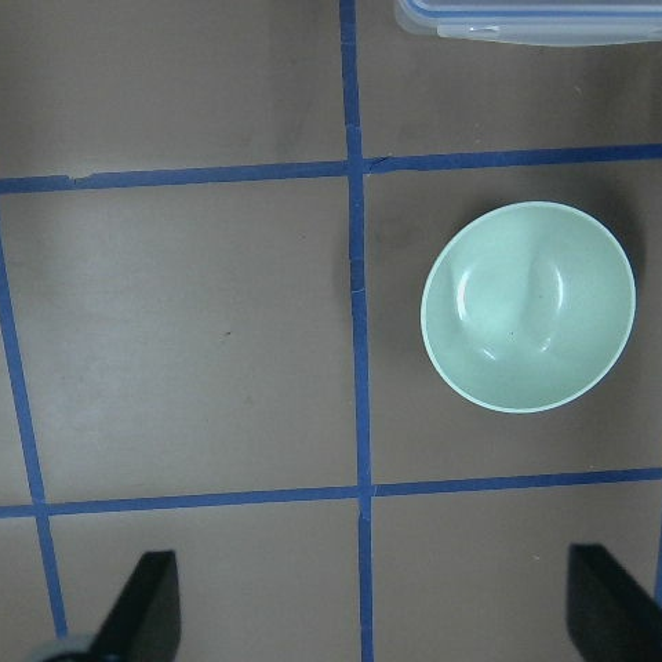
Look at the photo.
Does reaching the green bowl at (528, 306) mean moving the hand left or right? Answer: Right.
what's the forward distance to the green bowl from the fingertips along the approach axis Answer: 0.297 m.
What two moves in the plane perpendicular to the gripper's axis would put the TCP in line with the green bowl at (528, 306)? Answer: 0.133 m to the right, then 0.042 m up.
